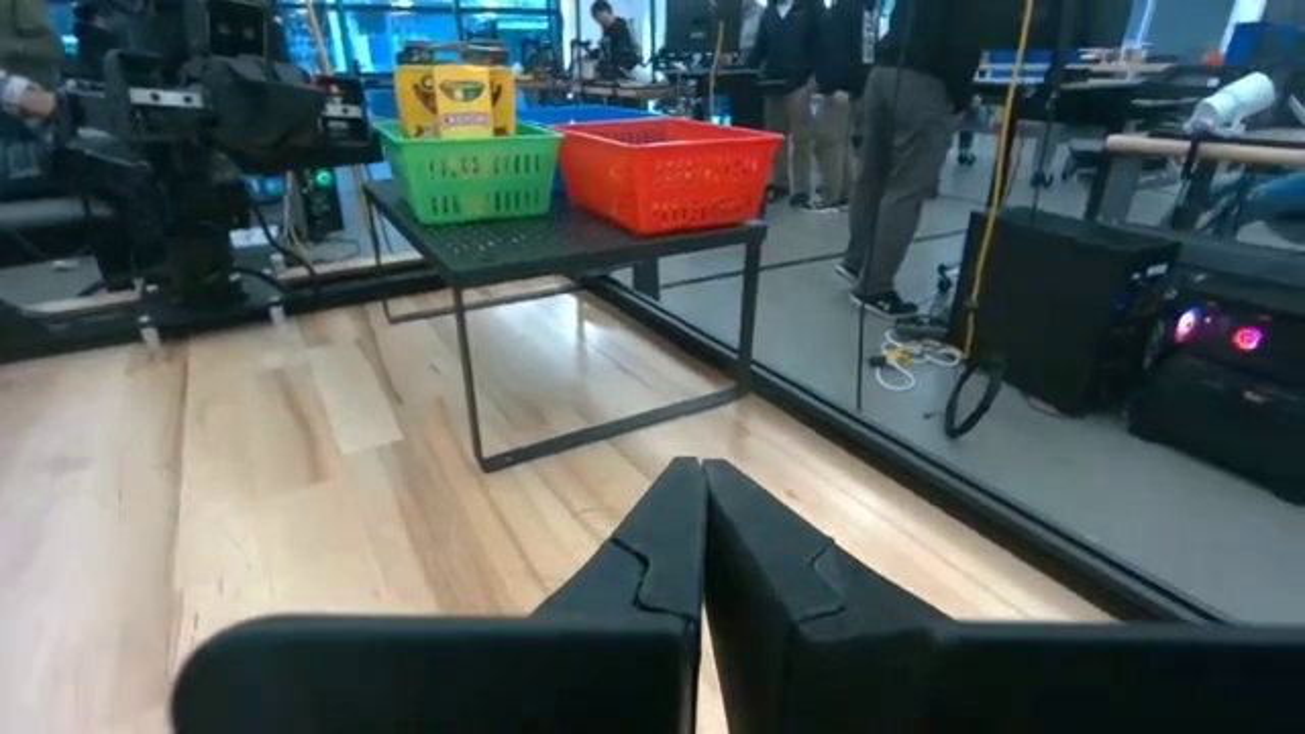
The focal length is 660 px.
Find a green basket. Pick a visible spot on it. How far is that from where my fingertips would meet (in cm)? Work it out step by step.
Where the fingertips would meet: at (711, 484), depth ~ 10.9 cm
Green basket: at (474, 180), depth ~ 43.9 cm
Forward = object depth - fingertip depth = 43.9 - 10.9 = 33.0 cm
Right of the fingertips ~ -12.6 cm
Down from the fingertips ~ -14.6 cm
Straight-line distance = sqrt(forward**2 + right**2 + down**2) = sqrt(33.0**2 + (-12.6)**2 + (-14.6)**2) = 38.2 cm
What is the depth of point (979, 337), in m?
2.34
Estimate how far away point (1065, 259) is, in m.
2.05
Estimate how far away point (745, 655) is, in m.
0.08
